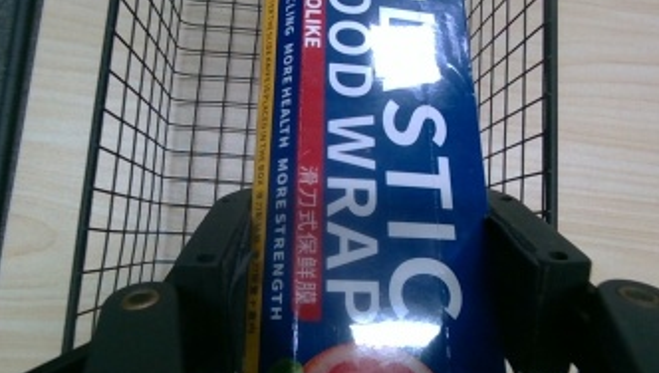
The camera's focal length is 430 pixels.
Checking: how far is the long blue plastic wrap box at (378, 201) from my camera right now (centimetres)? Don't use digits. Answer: eight centimetres
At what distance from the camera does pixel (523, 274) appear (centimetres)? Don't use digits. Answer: seven centimetres
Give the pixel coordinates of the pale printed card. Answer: not in view
